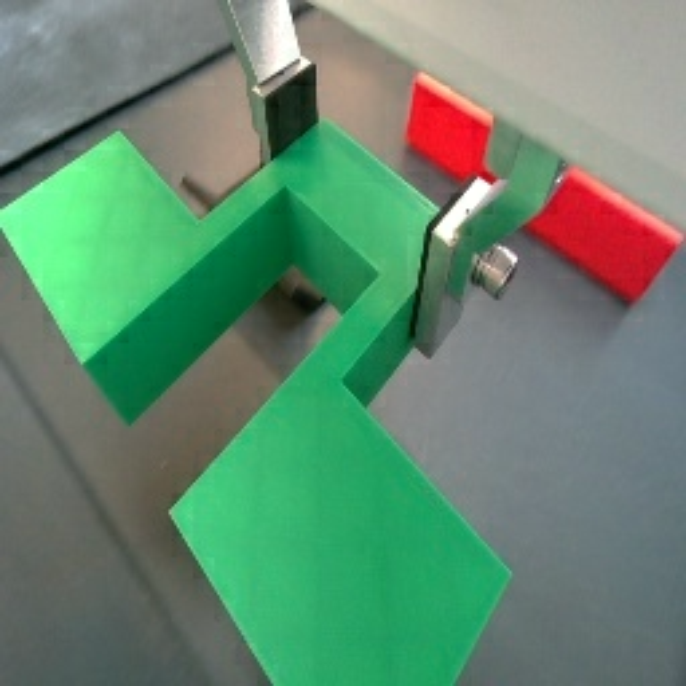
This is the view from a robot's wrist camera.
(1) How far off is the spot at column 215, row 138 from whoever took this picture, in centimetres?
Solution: 40.1 cm
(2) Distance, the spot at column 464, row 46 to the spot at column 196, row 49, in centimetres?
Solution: 46.2 cm
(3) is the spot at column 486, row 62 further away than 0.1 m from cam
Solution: nope
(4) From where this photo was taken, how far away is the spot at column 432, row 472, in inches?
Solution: 10.3 in
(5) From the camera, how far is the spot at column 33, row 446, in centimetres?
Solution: 23.6 cm
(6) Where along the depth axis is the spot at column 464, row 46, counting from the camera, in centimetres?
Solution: 6.6 cm
